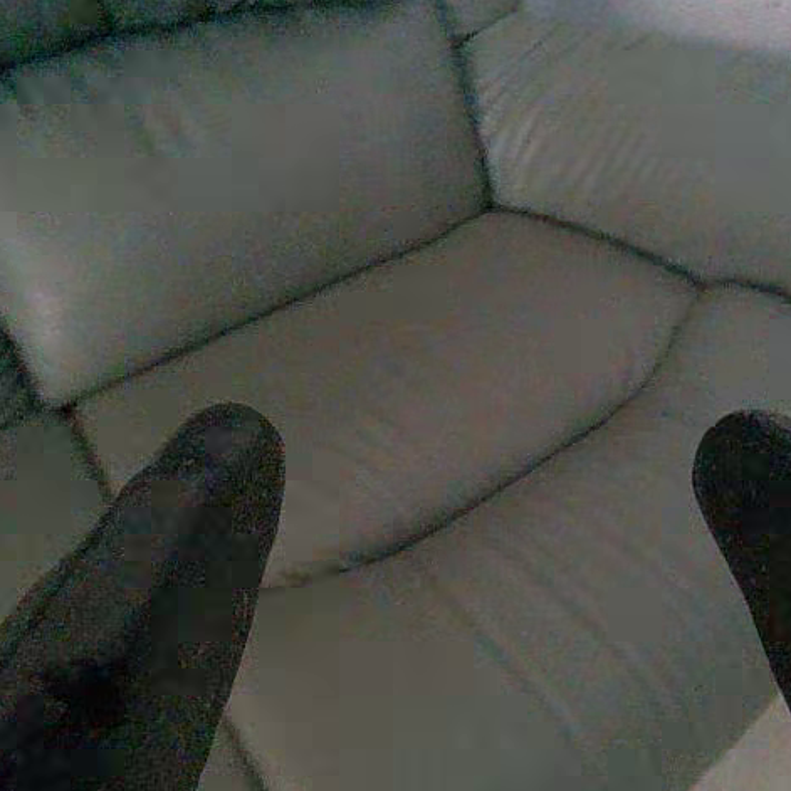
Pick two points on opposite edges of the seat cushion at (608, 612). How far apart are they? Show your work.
Physical size ≈ 22.6 cm
Opposite edges: (519, 479), (709, 761)
Size in pixels = √((709 − 519)² + (761 − 479)²) = 340 px
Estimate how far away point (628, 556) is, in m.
0.459
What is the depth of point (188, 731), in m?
0.067
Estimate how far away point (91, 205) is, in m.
0.587
